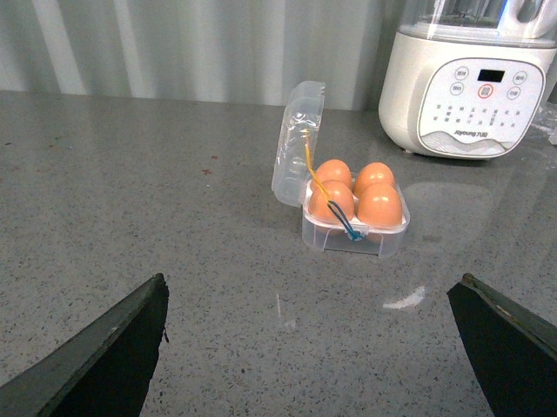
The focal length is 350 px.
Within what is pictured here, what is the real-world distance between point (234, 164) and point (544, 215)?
39.3cm

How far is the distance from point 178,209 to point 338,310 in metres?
0.21

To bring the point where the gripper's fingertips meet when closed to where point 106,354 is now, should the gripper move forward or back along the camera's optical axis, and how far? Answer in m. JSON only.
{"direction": "back", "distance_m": 0.032}

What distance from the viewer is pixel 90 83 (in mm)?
740

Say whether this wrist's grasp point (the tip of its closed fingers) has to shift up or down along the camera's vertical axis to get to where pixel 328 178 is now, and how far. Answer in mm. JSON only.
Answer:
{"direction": "up", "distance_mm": 56}

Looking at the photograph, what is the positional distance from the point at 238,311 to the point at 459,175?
389mm

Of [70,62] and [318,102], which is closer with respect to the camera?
[318,102]

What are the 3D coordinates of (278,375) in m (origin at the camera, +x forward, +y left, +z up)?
(0.222, 0.000, -0.104)

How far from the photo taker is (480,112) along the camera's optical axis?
464 millimetres

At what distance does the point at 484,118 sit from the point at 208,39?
0.52 m

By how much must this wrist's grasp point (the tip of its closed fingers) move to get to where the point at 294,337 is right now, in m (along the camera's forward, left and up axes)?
(0.145, -0.003, -0.066)

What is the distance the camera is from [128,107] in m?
0.69

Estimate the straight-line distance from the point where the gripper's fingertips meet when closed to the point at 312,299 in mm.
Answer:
184

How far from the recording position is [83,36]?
0.69 metres

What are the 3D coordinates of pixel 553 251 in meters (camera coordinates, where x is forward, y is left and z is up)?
(0.350, -0.281, -0.038)

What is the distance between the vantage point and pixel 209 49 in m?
0.70

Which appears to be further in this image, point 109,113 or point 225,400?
point 109,113

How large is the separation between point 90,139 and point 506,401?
59.7 cm

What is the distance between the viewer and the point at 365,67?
70.3cm

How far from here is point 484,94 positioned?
45.2cm

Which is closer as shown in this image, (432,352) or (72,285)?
(432,352)

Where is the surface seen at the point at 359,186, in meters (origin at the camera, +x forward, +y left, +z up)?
(0.353, -0.083, 0.028)

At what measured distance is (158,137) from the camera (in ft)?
1.83

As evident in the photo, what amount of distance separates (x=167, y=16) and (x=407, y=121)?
50.0cm

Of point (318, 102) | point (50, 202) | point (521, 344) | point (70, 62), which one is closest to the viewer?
point (521, 344)

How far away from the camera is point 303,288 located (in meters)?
0.29

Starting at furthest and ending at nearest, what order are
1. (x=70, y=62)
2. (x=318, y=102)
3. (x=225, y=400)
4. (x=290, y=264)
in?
(x=70, y=62), (x=290, y=264), (x=318, y=102), (x=225, y=400)
